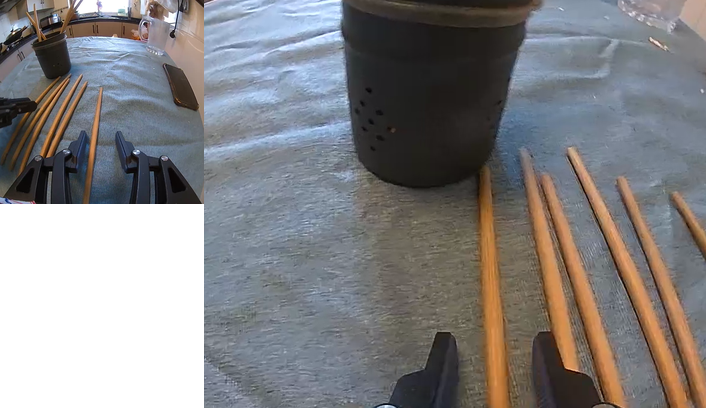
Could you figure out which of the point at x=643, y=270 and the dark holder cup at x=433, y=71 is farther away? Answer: The point at x=643, y=270.
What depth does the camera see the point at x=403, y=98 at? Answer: 13.4 cm.
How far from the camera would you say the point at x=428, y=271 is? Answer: 14.9 cm.
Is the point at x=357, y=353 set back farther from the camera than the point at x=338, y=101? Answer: No.
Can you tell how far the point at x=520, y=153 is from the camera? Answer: 19.3 cm.
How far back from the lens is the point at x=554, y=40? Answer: 28.5 cm.
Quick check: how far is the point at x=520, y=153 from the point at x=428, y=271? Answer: 8.4 cm.
